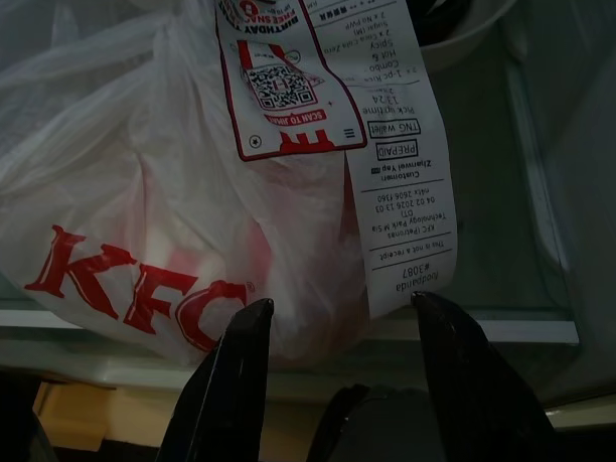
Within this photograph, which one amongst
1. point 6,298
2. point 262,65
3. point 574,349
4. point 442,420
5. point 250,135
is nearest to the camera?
point 442,420

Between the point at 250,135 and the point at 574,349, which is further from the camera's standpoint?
the point at 574,349

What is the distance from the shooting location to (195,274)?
0.177 m

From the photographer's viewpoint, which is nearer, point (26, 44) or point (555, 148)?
point (26, 44)

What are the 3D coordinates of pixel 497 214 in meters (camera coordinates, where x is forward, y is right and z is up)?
(0.260, 0.122, 0.010)

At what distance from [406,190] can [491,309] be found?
9.8cm

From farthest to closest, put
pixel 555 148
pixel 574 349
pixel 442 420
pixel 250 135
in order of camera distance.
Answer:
pixel 555 148 → pixel 574 349 → pixel 250 135 → pixel 442 420

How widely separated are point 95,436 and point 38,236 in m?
0.521

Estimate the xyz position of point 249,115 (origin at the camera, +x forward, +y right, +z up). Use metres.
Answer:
(0.160, -0.024, 0.046)

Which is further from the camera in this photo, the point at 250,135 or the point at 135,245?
the point at 135,245

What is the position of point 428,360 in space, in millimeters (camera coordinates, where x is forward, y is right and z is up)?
(104, 31, -33)

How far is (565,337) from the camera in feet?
0.683

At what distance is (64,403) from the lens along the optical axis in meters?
0.600

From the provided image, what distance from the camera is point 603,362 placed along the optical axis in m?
0.201

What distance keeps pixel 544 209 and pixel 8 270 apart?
291 mm

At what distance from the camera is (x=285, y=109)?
172 millimetres

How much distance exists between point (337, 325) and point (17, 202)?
145 millimetres

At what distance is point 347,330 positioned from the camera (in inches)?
7.16

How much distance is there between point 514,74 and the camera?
0.980 feet

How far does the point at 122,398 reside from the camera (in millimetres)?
586

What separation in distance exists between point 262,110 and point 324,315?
88 mm

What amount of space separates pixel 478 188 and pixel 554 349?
108 millimetres

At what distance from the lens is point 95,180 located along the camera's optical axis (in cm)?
17.7
